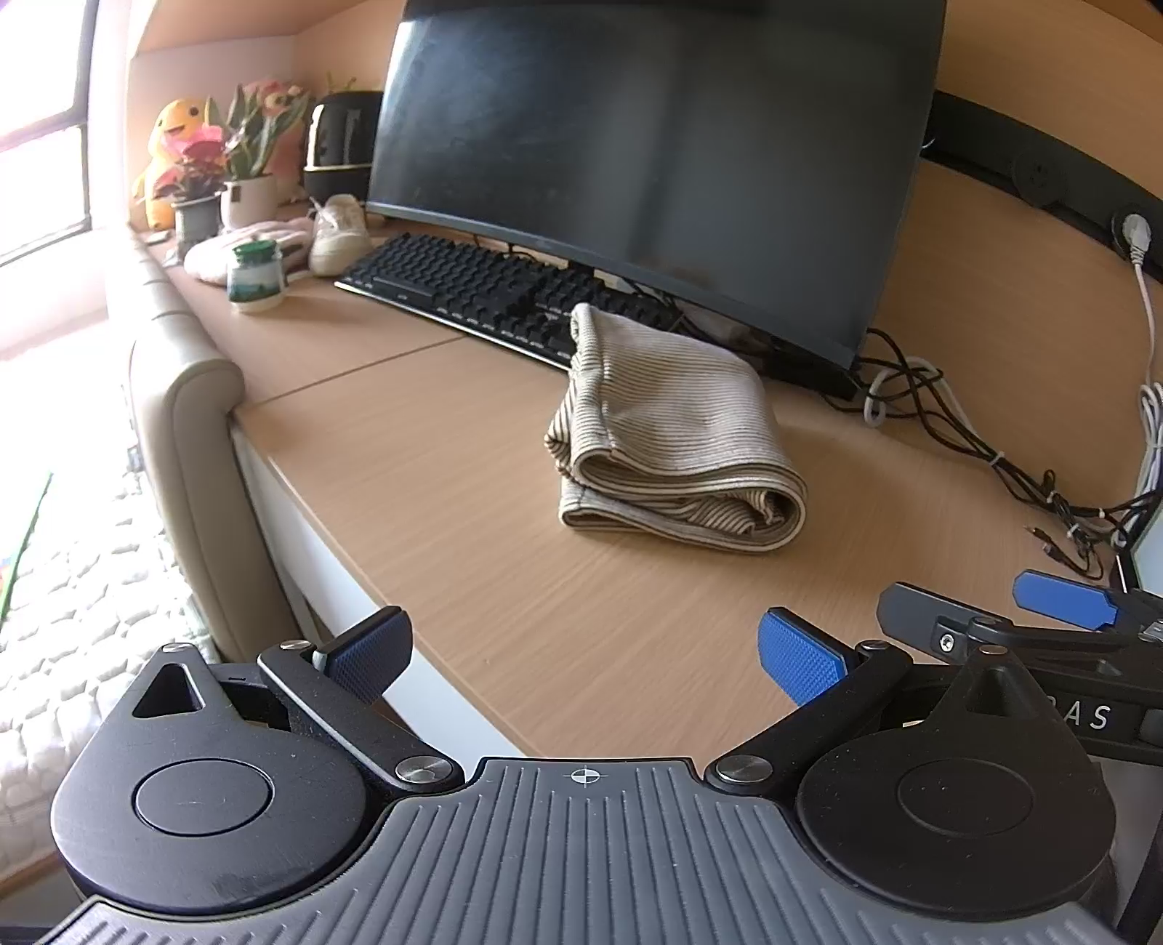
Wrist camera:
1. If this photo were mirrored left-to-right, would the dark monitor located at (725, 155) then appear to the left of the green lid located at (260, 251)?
yes
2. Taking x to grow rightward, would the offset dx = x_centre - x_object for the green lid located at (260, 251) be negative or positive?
positive
